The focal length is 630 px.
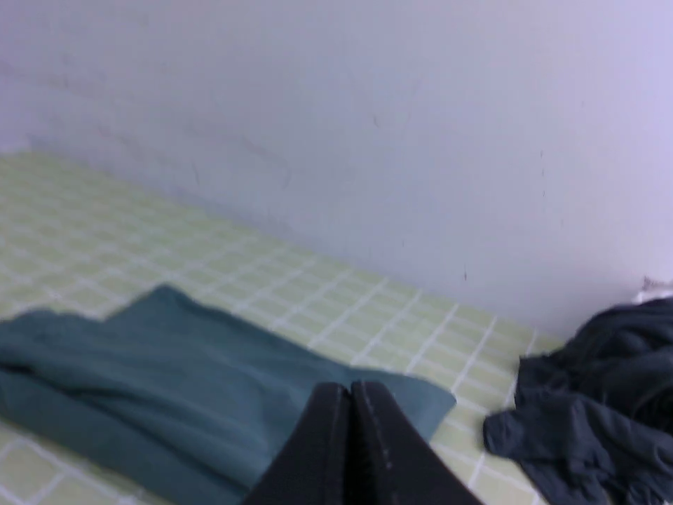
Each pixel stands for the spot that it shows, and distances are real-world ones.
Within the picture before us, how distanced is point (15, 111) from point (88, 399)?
78.9cm

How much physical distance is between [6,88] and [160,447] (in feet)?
2.85

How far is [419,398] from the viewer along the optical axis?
524 millimetres

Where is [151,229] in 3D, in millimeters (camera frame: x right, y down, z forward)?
(-259, -33, 891)

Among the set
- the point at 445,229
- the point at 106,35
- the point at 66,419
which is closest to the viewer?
the point at 66,419

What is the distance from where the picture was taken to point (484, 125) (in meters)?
0.72

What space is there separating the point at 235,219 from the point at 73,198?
0.827ft

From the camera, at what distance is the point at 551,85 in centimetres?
67.4

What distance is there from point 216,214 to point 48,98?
1.129 feet

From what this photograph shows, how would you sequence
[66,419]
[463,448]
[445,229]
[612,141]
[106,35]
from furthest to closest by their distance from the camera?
[106,35]
[445,229]
[612,141]
[463,448]
[66,419]

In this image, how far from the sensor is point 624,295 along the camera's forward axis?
711mm

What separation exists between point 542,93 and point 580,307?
247 mm

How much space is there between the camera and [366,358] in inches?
25.48

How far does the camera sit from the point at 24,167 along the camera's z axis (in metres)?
1.08

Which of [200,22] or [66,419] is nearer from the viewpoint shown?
[66,419]

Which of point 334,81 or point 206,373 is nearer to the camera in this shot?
point 206,373

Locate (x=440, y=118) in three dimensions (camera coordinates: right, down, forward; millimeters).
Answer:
(120, -155, 741)

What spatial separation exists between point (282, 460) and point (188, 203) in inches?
37.25

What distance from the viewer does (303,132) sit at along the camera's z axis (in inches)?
32.82

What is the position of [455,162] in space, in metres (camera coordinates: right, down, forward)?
(0.139, -0.106, 0.750)

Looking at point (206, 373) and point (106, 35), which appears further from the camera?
point (106, 35)

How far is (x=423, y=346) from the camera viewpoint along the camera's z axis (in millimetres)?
685

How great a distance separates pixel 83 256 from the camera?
0.78 metres
